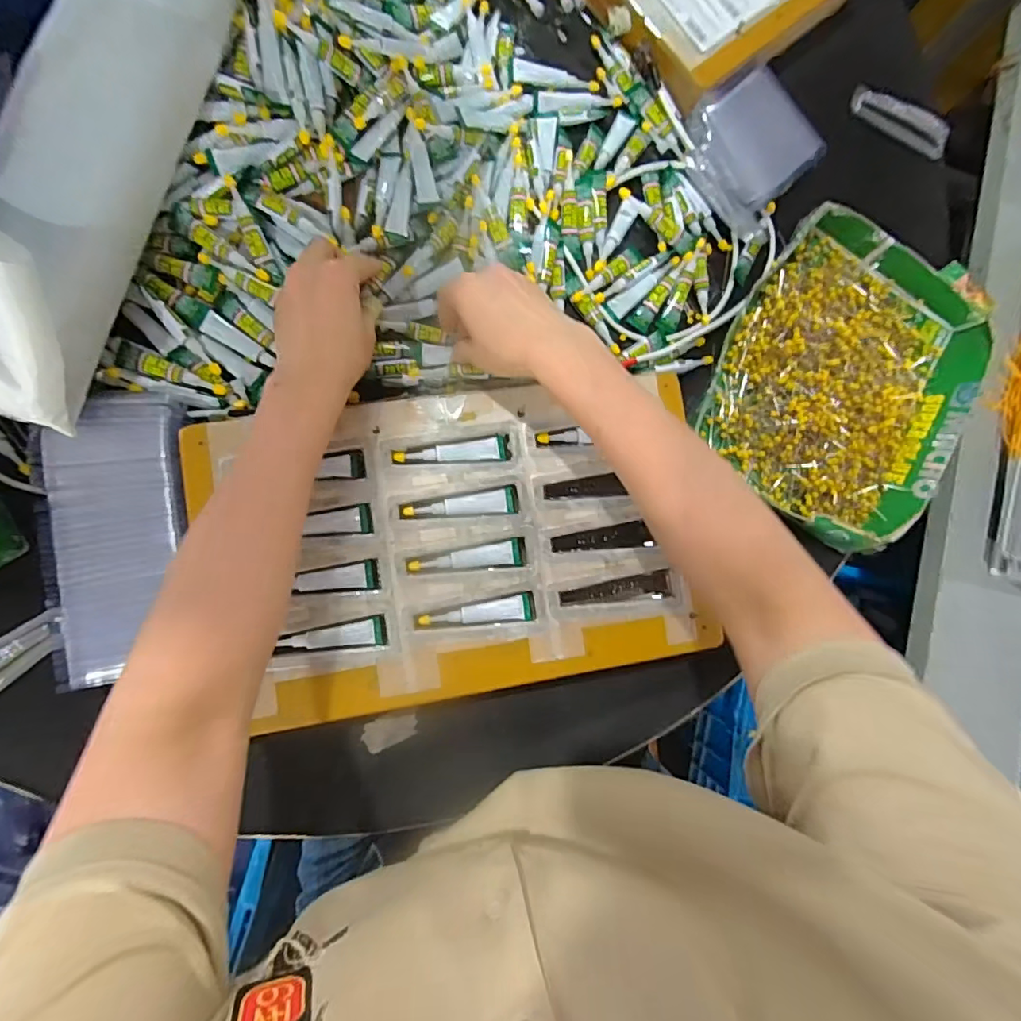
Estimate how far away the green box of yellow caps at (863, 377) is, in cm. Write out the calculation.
Edge pixels: (959, 263), (817, 539)
True size ≈ 27.7 cm
Size in the image = √((959 − 817)² + (539 − 263)²) = 310 px
Focal length ≈ 510 px
Depth = focal length × true size / size in the image = 510 × 27.7 / 310 = 45.6 cm
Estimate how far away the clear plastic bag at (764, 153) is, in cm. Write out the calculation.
Edge pixels: (710, 99), (781, 196)
True size ≈ 10.7 cm
Size in the image = √((781 − 710)² + (196 − 99)²) = 120 px
Depth = focal length × true size / size in the image = 510 × 10.7 / 120 = 45.5 cm
